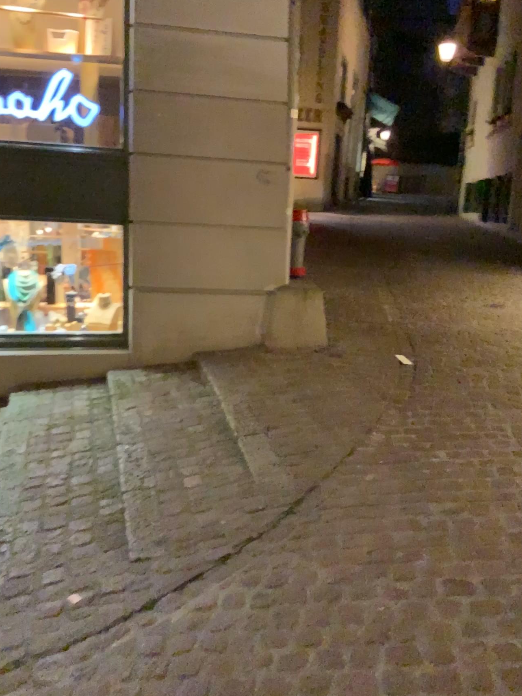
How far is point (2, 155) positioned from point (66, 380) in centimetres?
160

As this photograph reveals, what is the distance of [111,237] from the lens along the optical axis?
4.72 metres

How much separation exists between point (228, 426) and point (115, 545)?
1131 mm

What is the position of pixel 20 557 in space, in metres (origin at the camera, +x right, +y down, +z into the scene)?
(-0.96, 0.84, 2.60)

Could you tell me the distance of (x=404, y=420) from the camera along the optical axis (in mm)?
3614

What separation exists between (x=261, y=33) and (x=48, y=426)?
9.85ft

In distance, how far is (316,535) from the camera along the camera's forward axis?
2.58 m

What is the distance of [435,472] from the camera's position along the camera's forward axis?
3000mm

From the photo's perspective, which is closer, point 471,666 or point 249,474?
point 471,666

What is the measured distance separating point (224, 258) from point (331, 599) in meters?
3.05

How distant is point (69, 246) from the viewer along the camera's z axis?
4.73 meters

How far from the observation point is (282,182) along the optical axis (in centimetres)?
475

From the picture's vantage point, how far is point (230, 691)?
180 cm

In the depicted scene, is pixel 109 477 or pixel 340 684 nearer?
pixel 340 684

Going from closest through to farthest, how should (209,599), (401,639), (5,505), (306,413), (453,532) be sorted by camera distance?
(401,639)
(209,599)
(453,532)
(5,505)
(306,413)

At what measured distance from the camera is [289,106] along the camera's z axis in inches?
182

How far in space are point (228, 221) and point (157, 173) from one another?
0.60 m

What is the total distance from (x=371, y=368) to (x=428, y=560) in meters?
2.16

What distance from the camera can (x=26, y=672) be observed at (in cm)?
198

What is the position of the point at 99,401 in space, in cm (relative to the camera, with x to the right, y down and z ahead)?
(-104, 35, 420)

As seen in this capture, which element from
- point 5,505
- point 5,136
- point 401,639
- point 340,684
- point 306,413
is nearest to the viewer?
point 340,684

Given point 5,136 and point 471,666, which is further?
point 5,136

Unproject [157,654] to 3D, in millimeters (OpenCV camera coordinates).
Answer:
(-316, 938, 1996)
